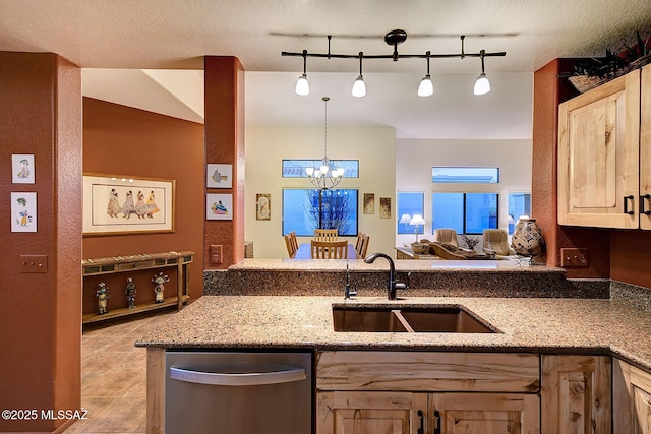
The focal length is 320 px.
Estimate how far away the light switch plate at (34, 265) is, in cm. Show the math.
Endpoints: (20, 263), (48, 263)
Real size ≈ 16.7 cm
Size in pixels = 48 − 20 = 28 px
Depth = focal length × real size ÷ size in pixels = 320 × 16.7 ÷ 28 = 190.9 cm
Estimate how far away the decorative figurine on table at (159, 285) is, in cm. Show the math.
Endpoints: (162, 272), (155, 302)
Real size ≈ 40.3 cm
Size in pixels = √((162 − 155)² + (302 − 272)²) = 31 px
Depth = focal length × real size ÷ size in pixels = 320 × 40.3 ÷ 31 = 416.0 cm
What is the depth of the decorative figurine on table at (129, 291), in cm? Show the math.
Endpoints: (130, 277), (130, 308)
Real size ≈ 38.4 cm
Size in pixels = 308 − 277 = 31 px
Depth = focal length × real size ÷ size in pixels = 320 × 38.4 ÷ 31 = 396.4 cm
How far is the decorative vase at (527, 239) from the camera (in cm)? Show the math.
Endpoints: (525, 215), (525, 256)
Real size ≈ 25.7 cm
Size in pixels = 256 − 215 = 41 px
Depth = focal length × real size ÷ size in pixels = 320 × 25.7 ÷ 41 = 200.6 cm
